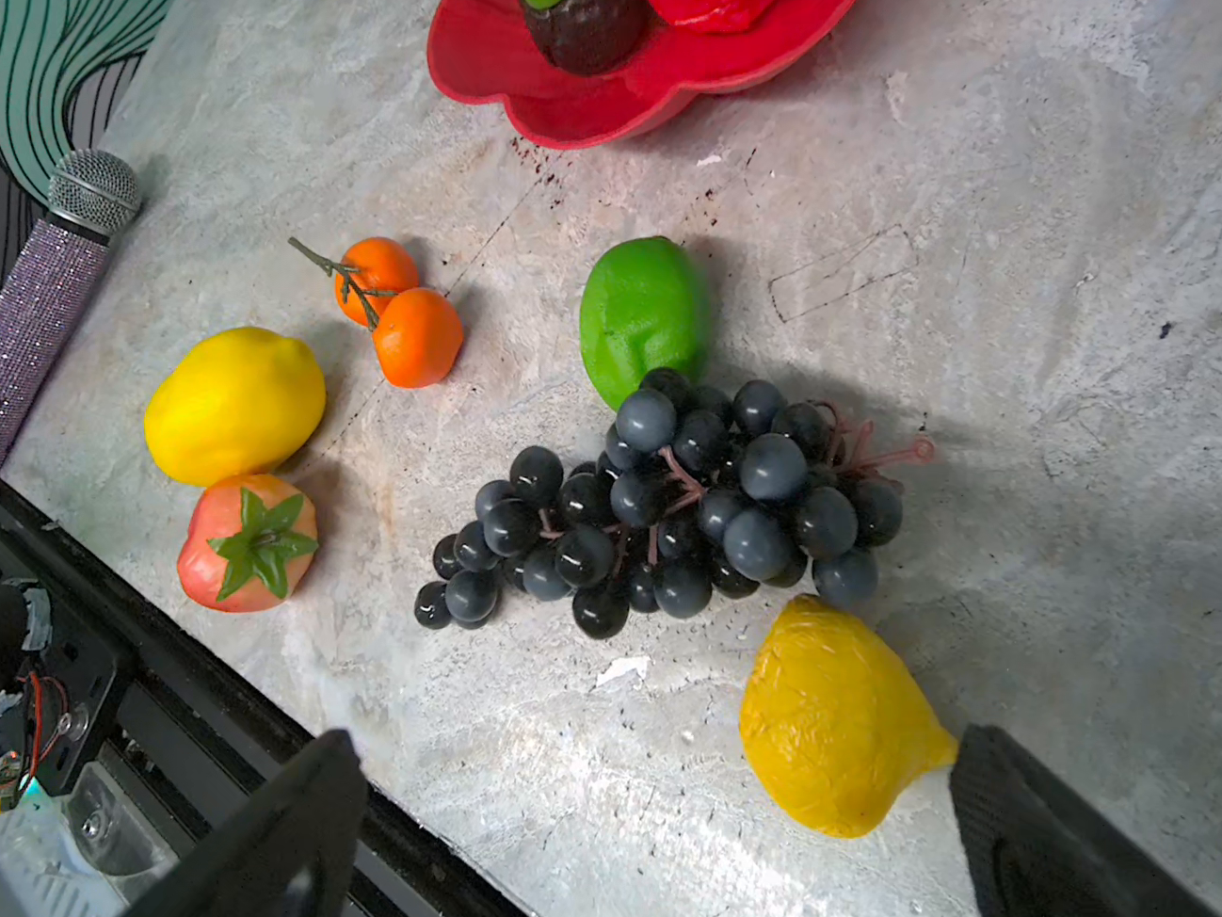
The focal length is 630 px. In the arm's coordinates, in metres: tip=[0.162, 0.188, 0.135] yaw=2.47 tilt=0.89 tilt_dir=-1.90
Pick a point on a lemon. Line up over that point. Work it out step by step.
Lemon: pixel (835, 716)
Going straight down, the gripper lands at: (771, 715)
Offset right in the picture ≈ 0.017 m
Offset up in the picture ≈ -0.001 m
Picture right, in the arm's axes = (cos(yaw), sin(yaw)) = (cos(2.47), sin(2.47)) = (-0.783, 0.622)
Picture up, in the arm's axes = (-sin(yaw), cos(yaw)) = (-0.622, -0.783)
Move = offset right × picture right + offset up × picture up = 0.017 × (-0.783, 0.622) + (-0.001) × (-0.622, -0.783) = (-0.013, 0.011) m
Goal = tip + move = (0.162, 0.188) + (-0.013, 0.011) = (0.149, 0.199) m
Distance to move = √((-0.013)² + 0.011²) = 0.017 m
Lined up before moving (within 0.02 m)? 0.017 < 0.02, so yes
